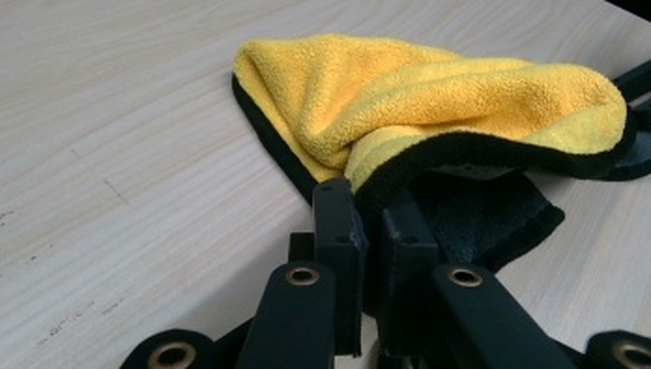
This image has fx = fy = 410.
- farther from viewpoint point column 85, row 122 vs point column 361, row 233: point column 85, row 122
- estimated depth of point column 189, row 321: 159 millimeters
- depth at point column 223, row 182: 203 millimeters
